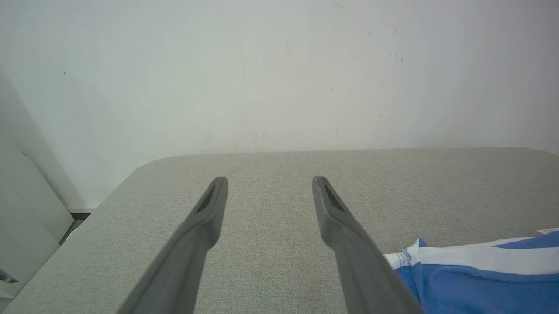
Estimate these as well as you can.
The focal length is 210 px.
Q1. How much is the distance from pixel 512,61 to pixel 117,15 in centimeters?
A1. about 105.5 cm

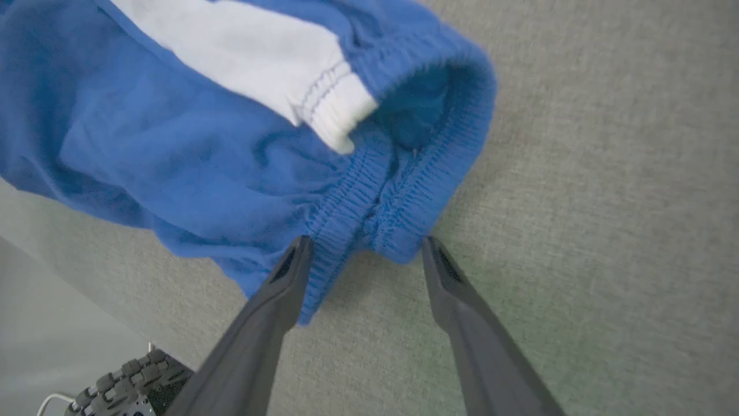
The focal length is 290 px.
Q2. How much is the distance from pixel 515,136 to the waistband at 398,190 in centimeters?
A2. about 5.0 cm

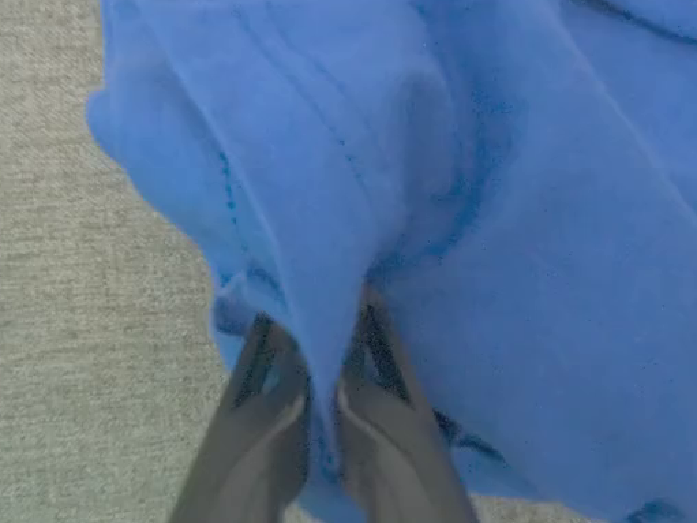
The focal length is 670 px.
Q3. How much is the distance from pixel 287,425 to pixel 411,493 in centimeters?
A3. about 1.6 cm

